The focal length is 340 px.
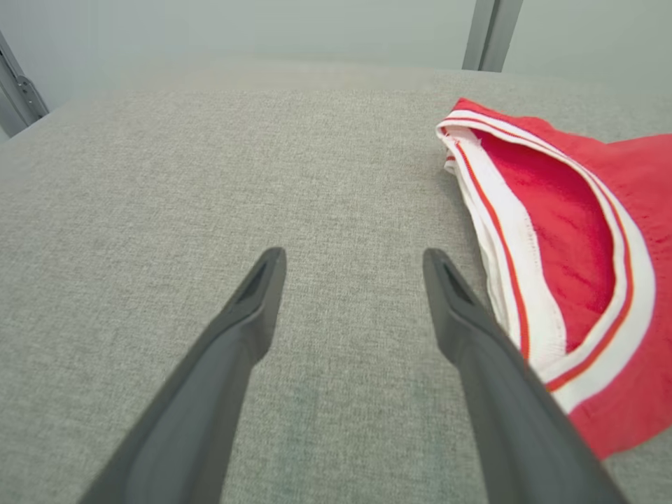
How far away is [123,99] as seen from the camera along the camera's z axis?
0.330m

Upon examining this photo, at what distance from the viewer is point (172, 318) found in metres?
0.164

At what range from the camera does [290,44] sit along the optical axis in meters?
0.637

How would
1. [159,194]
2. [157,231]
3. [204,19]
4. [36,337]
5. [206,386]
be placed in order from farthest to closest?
1. [204,19]
2. [159,194]
3. [157,231]
4. [36,337]
5. [206,386]

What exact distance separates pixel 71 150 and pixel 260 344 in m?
0.280

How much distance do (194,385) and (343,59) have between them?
2.303 feet

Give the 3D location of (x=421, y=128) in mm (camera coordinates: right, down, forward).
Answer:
(68, -98, 264)

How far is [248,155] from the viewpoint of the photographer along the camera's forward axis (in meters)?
0.244

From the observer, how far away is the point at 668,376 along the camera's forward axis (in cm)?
12.3

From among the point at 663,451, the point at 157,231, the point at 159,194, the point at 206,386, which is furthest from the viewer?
the point at 159,194

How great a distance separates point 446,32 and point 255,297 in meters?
0.690

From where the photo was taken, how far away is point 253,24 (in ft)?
2.035

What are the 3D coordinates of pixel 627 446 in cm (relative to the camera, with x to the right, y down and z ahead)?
(10.8, 7.2, 12.1)

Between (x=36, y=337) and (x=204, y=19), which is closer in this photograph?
(x=36, y=337)

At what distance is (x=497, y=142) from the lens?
197 mm

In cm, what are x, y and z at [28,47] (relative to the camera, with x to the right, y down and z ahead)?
(-65.5, -43.6, 69.1)

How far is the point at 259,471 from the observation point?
0.421ft

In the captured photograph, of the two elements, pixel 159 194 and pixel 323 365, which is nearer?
pixel 323 365

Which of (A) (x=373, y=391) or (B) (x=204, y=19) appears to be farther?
(B) (x=204, y=19)

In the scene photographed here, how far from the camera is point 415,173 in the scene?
0.742ft

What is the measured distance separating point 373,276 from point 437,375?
0.182 feet

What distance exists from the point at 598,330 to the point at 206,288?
0.569ft

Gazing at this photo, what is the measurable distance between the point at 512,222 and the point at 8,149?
388 millimetres
